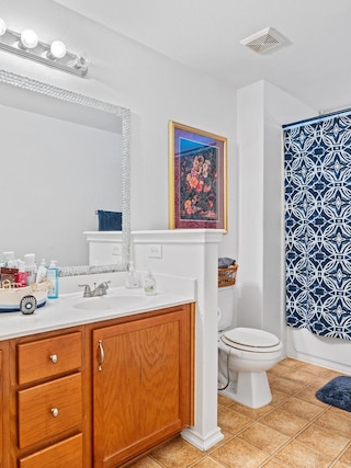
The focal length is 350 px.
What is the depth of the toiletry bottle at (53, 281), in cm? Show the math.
Edge pixels: (53, 260), (53, 299)
True span ≈ 19.7 cm
Span in the image = 299 - 260 = 39 px
Distance from the camera = focal length · true span / span in the image = 350 · 19.7 / 39 = 176.8 cm
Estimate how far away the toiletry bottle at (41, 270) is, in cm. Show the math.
Edge pixels: (42, 258), (40, 282)
True span ≈ 11.5 cm
Span in the image = √((42 - 40)² + (282 - 258)²) = 24 px
Distance from the camera = focal length · true span / span in the image = 350 · 11.5 / 24 = 167.7 cm
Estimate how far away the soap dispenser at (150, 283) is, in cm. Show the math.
Edge pixels: (149, 271), (148, 295)
True span ≈ 13.4 cm
Span in the image = √((149 - 148)² + (295 - 271)²) = 24 px
Distance from the camera = focal length · true span / span in the image = 350 · 13.4 / 24 = 195.4 cm
